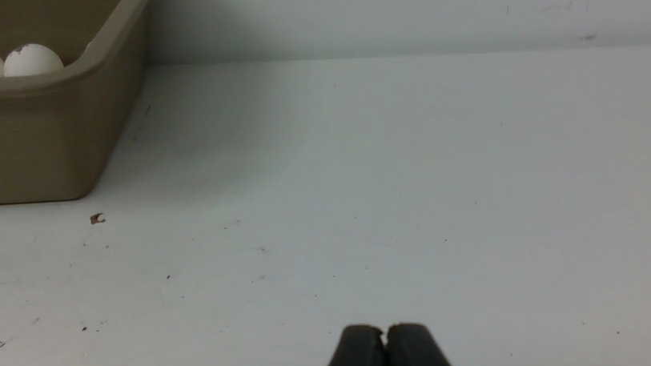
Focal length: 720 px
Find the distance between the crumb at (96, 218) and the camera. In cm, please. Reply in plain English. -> Its depth is about 41.6 cm.
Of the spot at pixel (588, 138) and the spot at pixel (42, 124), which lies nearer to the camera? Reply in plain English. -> The spot at pixel (42, 124), by the look of it.
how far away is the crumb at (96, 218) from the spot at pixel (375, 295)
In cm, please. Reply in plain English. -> 17.0 cm
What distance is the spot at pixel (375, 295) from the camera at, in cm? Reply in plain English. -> Its depth is about 34.9 cm.
